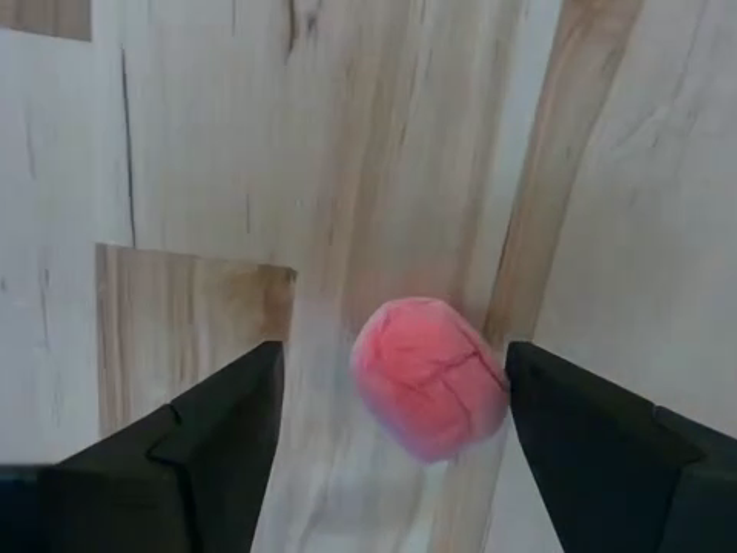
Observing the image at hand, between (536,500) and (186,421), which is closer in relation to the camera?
(186,421)

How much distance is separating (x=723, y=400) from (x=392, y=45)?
119 mm

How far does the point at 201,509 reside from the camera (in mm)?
63

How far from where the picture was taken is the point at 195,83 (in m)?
0.095

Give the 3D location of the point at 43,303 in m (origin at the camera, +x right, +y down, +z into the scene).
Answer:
(-0.073, 0.006, 0.109)

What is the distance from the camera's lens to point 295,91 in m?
0.097

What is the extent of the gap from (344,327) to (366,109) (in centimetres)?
4.8

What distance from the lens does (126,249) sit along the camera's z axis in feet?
0.347

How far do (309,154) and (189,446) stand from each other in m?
0.062

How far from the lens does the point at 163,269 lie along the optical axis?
0.108 metres

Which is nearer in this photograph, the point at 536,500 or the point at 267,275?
the point at 267,275

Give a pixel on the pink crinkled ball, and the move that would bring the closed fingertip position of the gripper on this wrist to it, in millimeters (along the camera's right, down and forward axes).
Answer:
(429, 378), offset (3, -1, -15)

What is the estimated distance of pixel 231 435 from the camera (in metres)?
0.072

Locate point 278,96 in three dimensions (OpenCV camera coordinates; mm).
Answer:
(-18, -35, 97)

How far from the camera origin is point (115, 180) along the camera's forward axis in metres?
0.101

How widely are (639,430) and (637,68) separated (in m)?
0.071

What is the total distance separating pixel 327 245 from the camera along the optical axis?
0.107m

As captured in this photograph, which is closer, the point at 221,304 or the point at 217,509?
the point at 217,509
